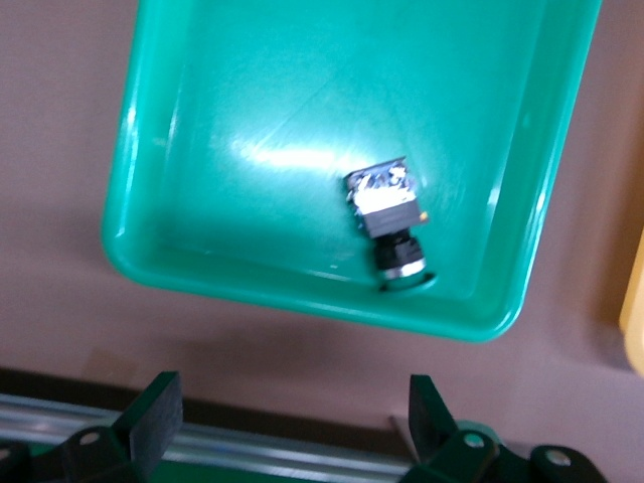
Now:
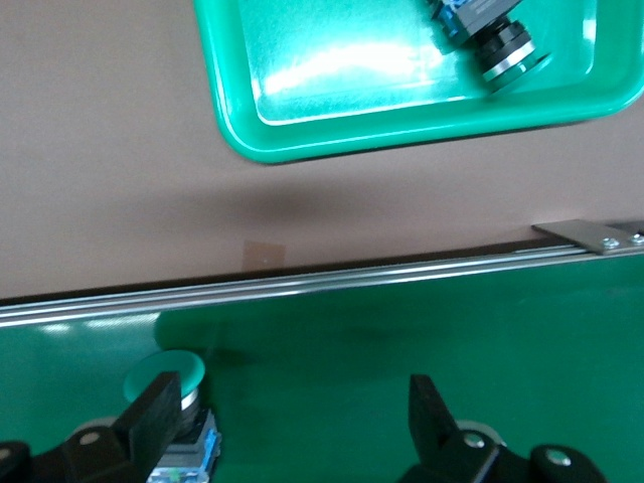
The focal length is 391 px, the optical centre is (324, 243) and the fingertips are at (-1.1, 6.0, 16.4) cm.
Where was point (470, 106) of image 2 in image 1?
[359, 292]
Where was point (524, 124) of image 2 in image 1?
[402, 327]
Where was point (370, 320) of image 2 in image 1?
out of view
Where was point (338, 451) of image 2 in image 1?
out of view
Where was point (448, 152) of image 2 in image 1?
[328, 328]
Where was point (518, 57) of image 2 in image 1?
[408, 271]
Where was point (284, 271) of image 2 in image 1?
[127, 391]
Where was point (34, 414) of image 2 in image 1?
out of view
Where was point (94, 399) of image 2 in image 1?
out of view
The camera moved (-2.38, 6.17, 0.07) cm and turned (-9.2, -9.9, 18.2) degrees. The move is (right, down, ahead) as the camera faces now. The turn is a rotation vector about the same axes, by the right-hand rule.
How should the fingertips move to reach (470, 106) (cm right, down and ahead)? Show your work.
In image 1: (359, 292)
Lens distortion: small
Without the rotation = (359, 292) rotated by (9.2, 9.9, -18.2) degrees = (432, 206)
Disparity in y = 206 − 106 = 100 px
Pixels from centre = 206 − 243 = -37 px
Depth = (focal length × move down − pixels from centre × move ahead) ÷ disparity = (391 × 6.17 − (-37) × 0.07) ÷ 100 = (2412.47 − (-2.59)) ÷ 100 = 2415.06 ÷ 100 = 24.2 cm
Right of the camera = (x − centre x) × depth ÷ focal length = (470 − 324) × 24.2 ÷ 391 = 9.0 cm
Down from the camera = (y − centre y) × depth ÷ focal length = (106 − 243) × 24.2 ÷ 391 = -8.5 cm
Offset = (right, down, depth) − fingertips = (9.0, -8.5, 24.2) − (-1.1, 6.0, 16.4) = (10.1, -14.5, 7.8) cm
Between the fingers? no
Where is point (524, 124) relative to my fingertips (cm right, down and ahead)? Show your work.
In image 1: (402, 327)
Lens distortion: small
Without the rotation = (402, 327) rotated by (9.2, 9.9, -18.2) degrees = (486, 226)
Disparity in y = 226 − 124 = 102 px
Pixels from centre = 226 − 243 = -17 px
Depth = (focal length × move down − pixels from centre × move ahead) ÷ disparity = (391 × 6.17 − (-17) × 0.07) ÷ 102 = (2412.47 − (-1.19)) ÷ 102 = 2413.66 ÷ 102 = 23.7 cm
Right of the camera ≈ 12.3 cm
Down from the camera ≈ -7.3 cm
Offset = (right, down, depth) − fingertips = (12.3, -7.3, 23.7) − (-1.1, 6.0, 16.4) = (13.4, -13.3, 7.3) cm
Between the fingers? no
